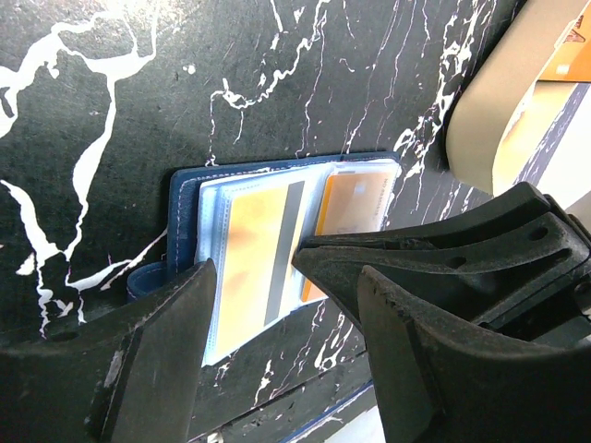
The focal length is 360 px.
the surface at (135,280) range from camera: 140 mm
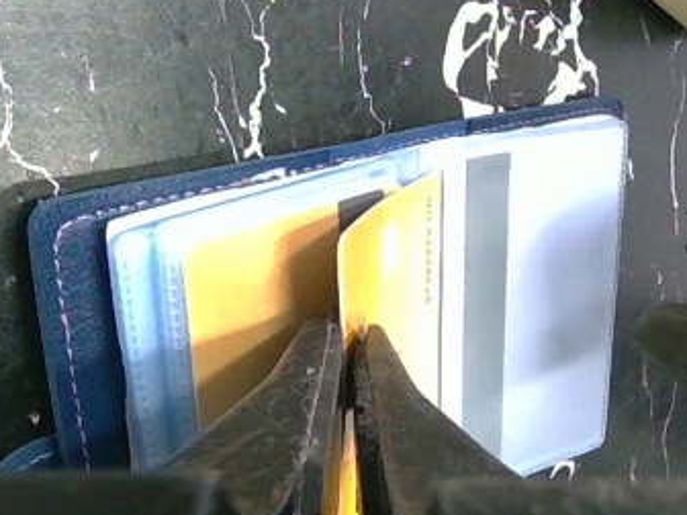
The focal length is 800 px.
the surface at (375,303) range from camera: 159 mm
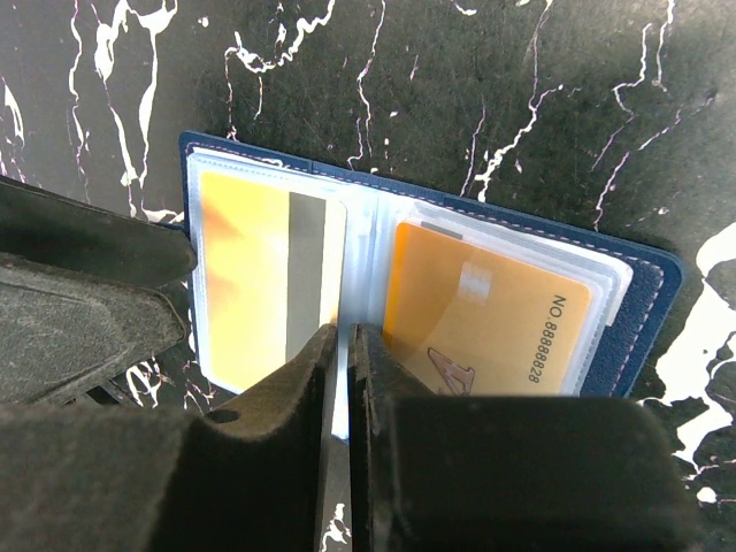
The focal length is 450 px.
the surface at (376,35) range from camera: 118 mm
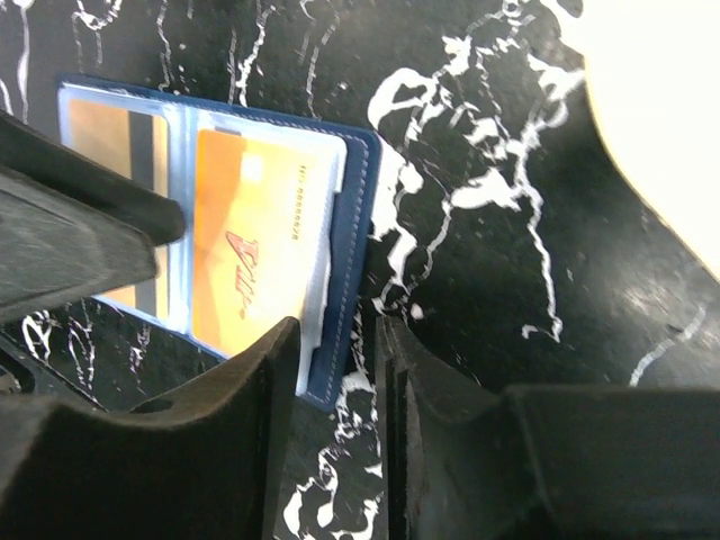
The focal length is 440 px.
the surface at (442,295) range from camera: 141 mm
